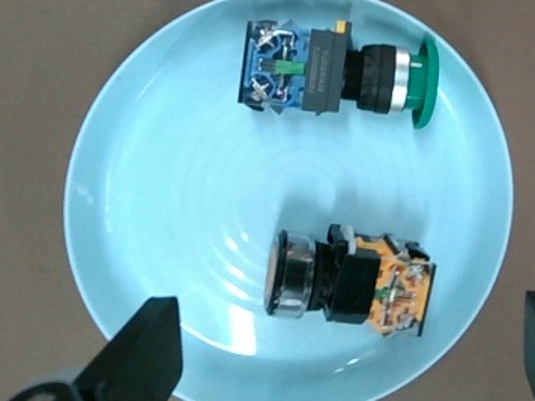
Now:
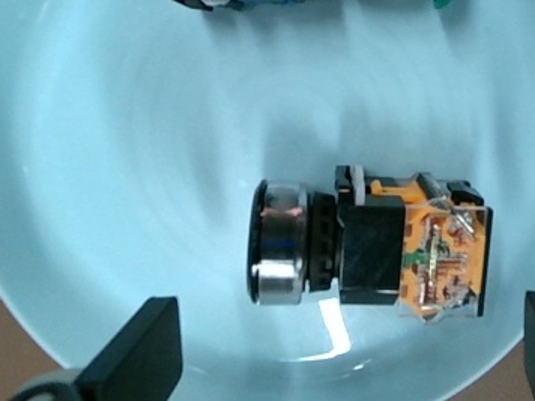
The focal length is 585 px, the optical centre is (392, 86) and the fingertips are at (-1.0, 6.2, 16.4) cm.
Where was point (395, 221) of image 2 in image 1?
[373, 267]
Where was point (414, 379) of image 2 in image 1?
[366, 378]
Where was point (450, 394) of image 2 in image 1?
[388, 392]
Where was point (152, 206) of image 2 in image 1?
[196, 239]
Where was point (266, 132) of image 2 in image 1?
[284, 195]
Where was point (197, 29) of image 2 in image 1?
[246, 118]
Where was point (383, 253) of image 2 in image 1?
[363, 288]
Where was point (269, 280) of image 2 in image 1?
[286, 301]
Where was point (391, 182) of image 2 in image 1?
[367, 238]
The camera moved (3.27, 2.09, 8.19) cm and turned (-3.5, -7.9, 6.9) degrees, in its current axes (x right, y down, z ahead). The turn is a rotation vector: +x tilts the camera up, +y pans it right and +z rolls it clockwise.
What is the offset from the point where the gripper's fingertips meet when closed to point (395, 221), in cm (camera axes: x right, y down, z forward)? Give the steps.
In image 1: (373, 267)
Lens distortion: small
Without the rotation = (373, 267) rotated by (3.5, 7.9, -6.9) degrees = (473, 226)
Parallax in x = 473 - 395 = 78 px
Pixels from centre = 473 - 392 = 81 px
Depth = (focal length × move right - pixels from centre × move ahead) / parallax = (585 × 3.27 - 81 × 8.19) / 78 = (1912.95 - 663.39) / 78 = 1249.56 / 78 = 16.0 cm
Right of the camera = (x - centre x) × depth / focal length = (395 - 392) × 16.0 / 585 = 0.1 cm
Down from the camera = (y - centre y) × depth / focal length = (221 - 86) × 16.0 / 585 = 3.7 cm
From the fingertips = (right, down, depth) - fingertips = (0.1, 3.7, 16.0) - (-1.0, 6.2, 16.4) = (1.1, -2.5, -0.4) cm
Is that point where the fingertips would close? no
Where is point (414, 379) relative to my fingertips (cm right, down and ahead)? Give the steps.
In image 1: (366, 378)
Lens distortion: small
Without the rotation = (366, 378) rotated by (3.5, 7.9, -6.9) degrees = (479, 333)
Parallax in x = 479 - 414 = 65 px
Pixels from centre = 479 - 392 = 87 px
Depth = (focal length × move right - pixels from centre × move ahead) / parallax = (585 × 3.27 - 87 × 8.19) / 65 = (1912.95 - 712.53) / 65 = 1200.42 / 65 = 18.5 cm
Right of the camera = (x - centre x) × depth / focal length = (414 - 392) × 18.5 / 585 = 0.7 cm
Down from the camera = (y - centre y) × depth / focal length = (379 - 86) × 18.5 / 585 = 9.3 cm
From the fingertips = (right, down, depth) - fingertips = (0.7, 9.3, 18.5) - (-1.0, 6.2, 16.4) = (1.7, 3.1, 2.1) cm
Is that point where the fingertips would close? no
